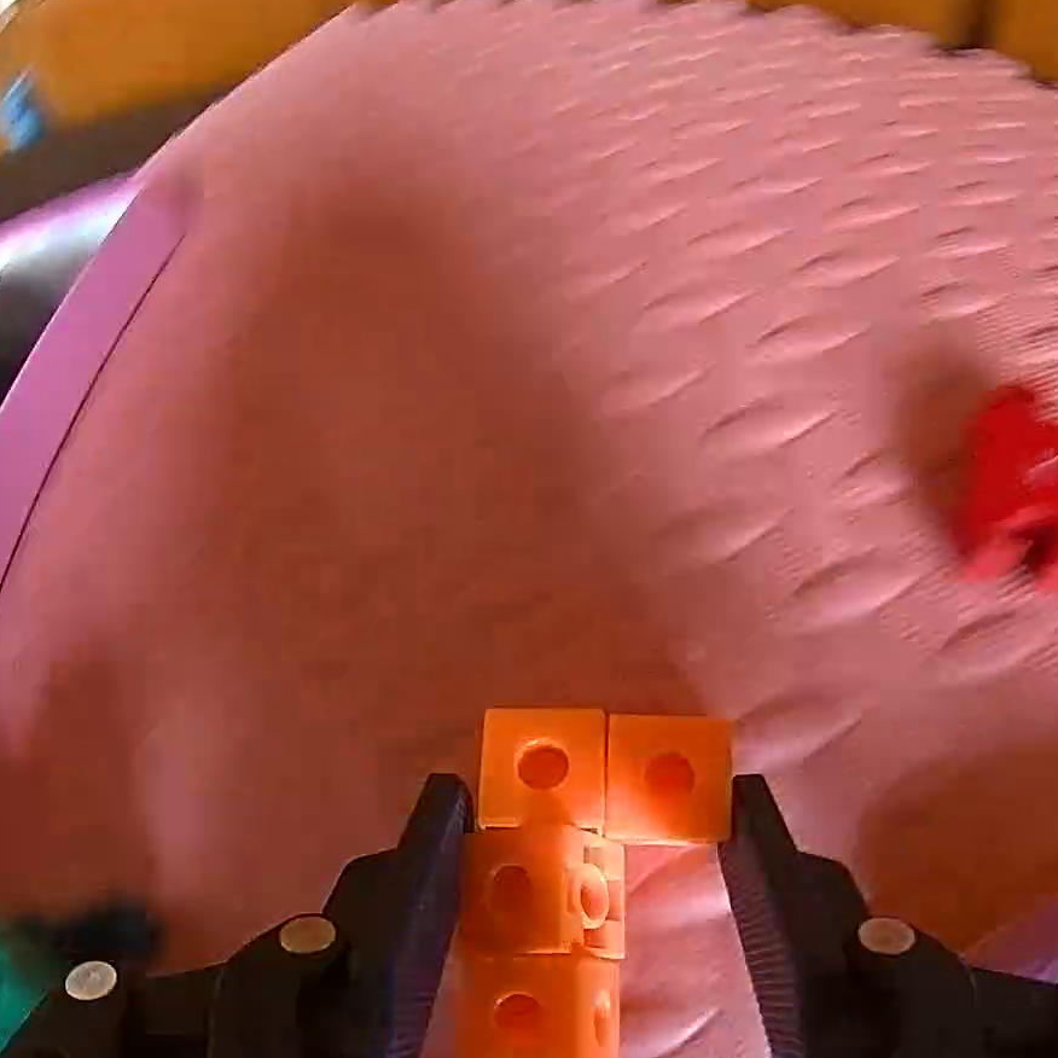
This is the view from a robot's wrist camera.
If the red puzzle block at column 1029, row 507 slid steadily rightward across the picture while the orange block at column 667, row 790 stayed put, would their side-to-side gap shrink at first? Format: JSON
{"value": "no"}

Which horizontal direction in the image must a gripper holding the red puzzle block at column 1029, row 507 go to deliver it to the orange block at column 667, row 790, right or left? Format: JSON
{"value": "left"}

